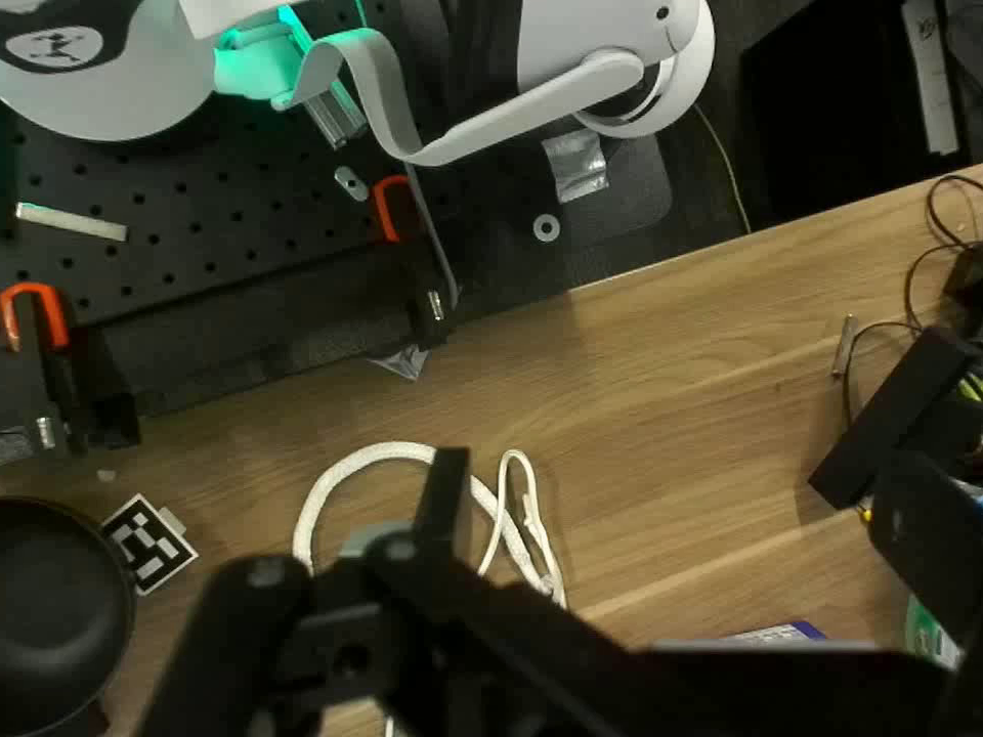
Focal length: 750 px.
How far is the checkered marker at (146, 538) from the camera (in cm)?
60.7
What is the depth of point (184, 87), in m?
0.417
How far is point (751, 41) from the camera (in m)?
1.504
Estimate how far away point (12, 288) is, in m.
0.444
